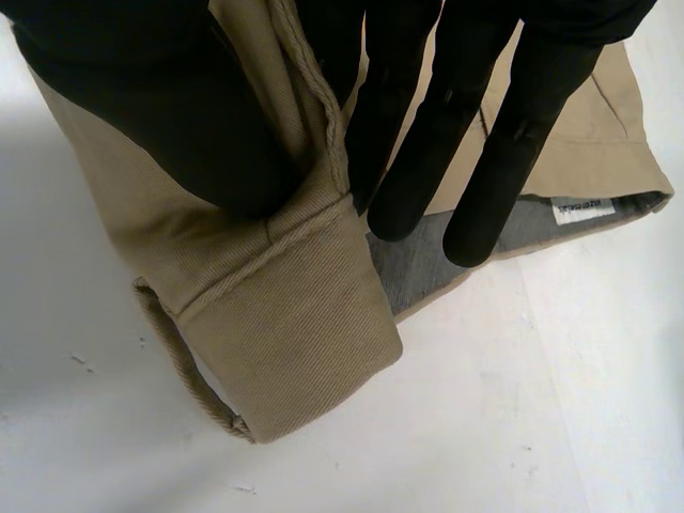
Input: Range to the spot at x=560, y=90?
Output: 106mm
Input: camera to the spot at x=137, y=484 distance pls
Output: 121mm
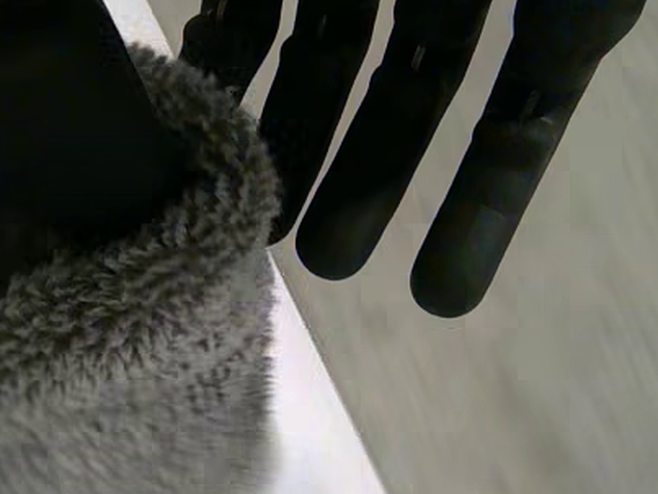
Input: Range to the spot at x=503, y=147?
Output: 123mm
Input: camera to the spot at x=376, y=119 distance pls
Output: 136mm
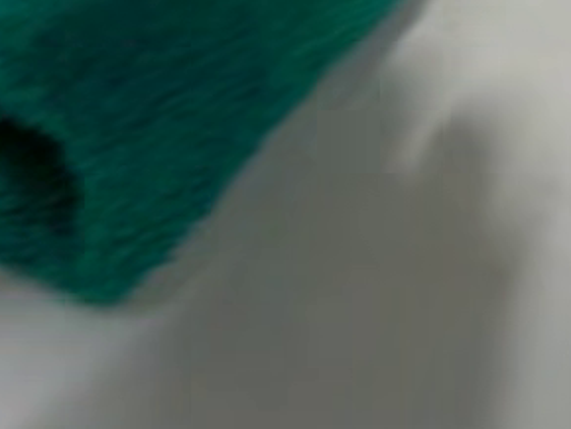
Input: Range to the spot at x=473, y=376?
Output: 142mm
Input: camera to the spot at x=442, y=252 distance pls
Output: 165mm
